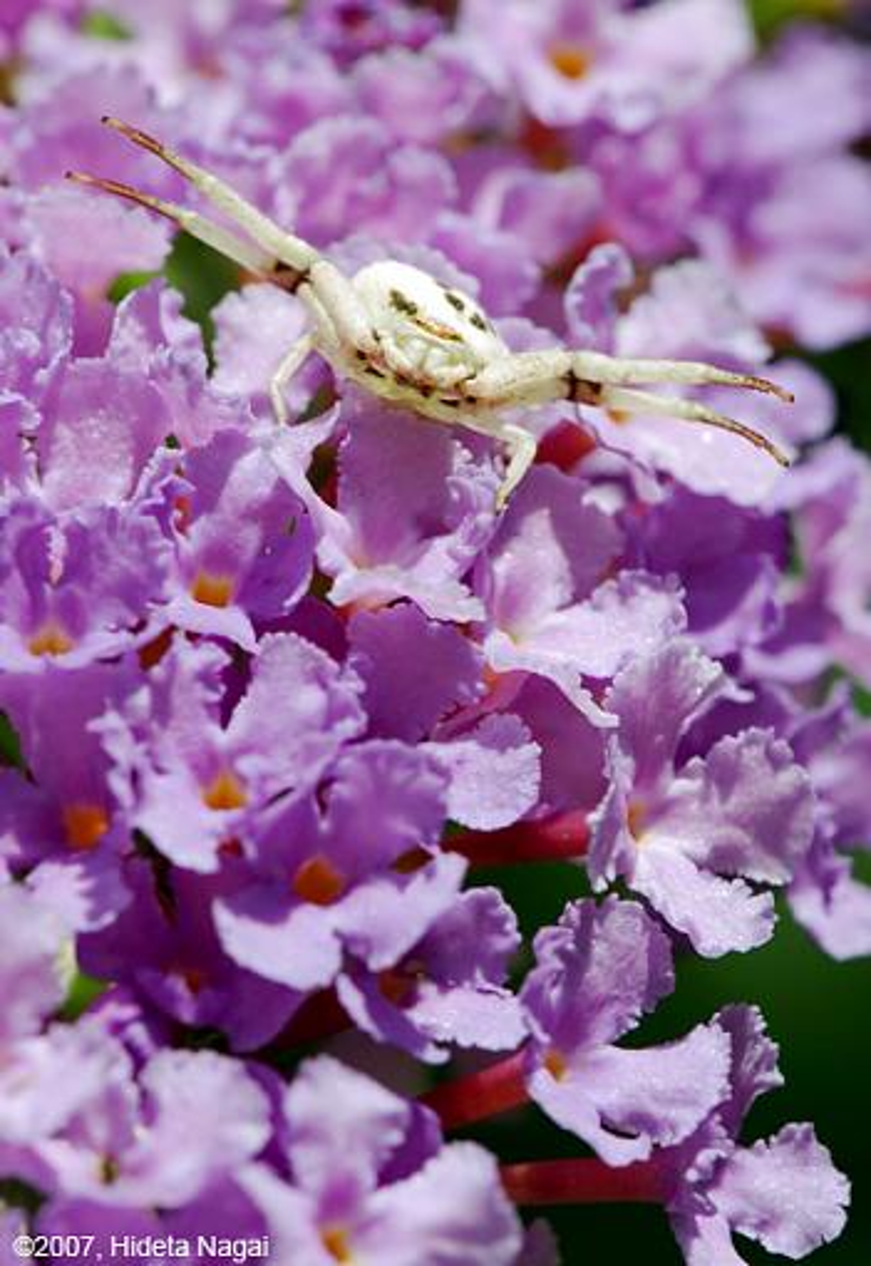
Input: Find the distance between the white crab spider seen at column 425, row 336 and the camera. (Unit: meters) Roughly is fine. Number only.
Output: 0.11
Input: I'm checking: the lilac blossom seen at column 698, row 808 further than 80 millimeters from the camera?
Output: yes
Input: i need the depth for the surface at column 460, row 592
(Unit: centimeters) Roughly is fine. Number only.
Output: 10
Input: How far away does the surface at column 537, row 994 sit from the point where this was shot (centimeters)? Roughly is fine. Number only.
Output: 10
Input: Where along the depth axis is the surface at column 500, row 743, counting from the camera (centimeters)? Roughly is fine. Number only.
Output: 10
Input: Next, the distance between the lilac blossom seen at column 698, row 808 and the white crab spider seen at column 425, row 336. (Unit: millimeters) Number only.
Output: 18
